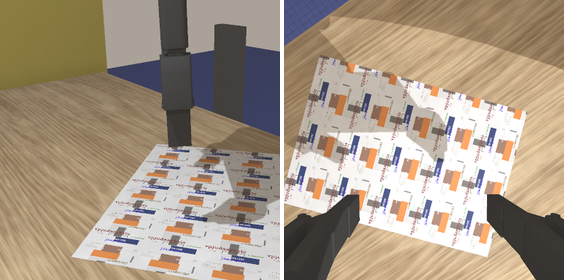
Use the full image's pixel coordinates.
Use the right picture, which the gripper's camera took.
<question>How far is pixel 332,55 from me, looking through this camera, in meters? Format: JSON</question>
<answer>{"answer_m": 0.239}</answer>
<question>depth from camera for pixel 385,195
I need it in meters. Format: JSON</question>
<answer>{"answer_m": 0.247}</answer>
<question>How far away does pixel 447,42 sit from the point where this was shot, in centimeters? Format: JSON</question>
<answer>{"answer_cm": 25.3}</answer>
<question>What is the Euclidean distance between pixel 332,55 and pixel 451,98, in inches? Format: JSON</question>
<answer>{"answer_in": 6.9}</answer>
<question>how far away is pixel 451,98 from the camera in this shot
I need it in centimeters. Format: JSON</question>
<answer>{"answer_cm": 25.4}</answer>
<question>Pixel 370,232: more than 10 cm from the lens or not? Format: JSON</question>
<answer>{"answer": true}</answer>
